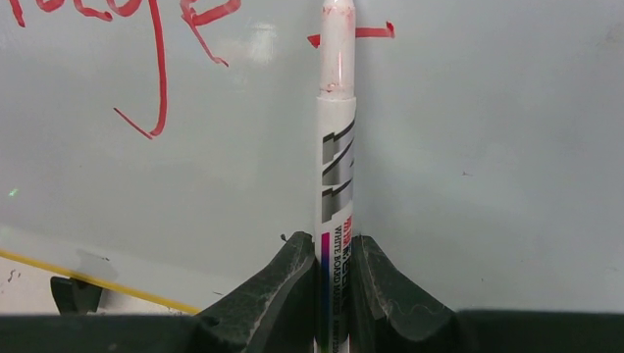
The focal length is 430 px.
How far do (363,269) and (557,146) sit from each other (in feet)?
0.202

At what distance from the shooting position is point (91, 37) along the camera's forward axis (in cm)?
13.6

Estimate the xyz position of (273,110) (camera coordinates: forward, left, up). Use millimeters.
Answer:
(132, 12, 20)

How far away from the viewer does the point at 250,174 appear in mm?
154

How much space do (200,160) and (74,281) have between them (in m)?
0.144

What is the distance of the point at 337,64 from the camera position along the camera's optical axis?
104mm

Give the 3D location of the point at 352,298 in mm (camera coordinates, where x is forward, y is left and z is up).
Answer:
(110, -11, -32)

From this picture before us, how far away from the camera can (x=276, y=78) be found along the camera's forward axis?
0.124m

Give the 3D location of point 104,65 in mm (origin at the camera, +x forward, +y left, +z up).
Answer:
(142, 66, 36)

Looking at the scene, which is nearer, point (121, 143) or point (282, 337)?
point (282, 337)

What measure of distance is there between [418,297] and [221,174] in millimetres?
96

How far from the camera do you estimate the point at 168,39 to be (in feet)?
0.417

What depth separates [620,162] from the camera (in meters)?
0.106

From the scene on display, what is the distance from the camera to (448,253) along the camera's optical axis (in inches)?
5.86

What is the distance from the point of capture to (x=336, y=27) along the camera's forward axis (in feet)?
0.332

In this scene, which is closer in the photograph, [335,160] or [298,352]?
[298,352]

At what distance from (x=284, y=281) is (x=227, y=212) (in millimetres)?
84

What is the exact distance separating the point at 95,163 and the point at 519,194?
6.28 inches

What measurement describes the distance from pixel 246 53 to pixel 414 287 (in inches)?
3.06

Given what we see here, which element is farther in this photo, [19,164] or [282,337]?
[19,164]

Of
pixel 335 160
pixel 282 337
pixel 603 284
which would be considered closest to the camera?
pixel 282 337

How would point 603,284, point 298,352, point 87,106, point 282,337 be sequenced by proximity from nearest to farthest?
1. point 282,337
2. point 298,352
3. point 603,284
4. point 87,106

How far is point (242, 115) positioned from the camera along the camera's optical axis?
13.7cm
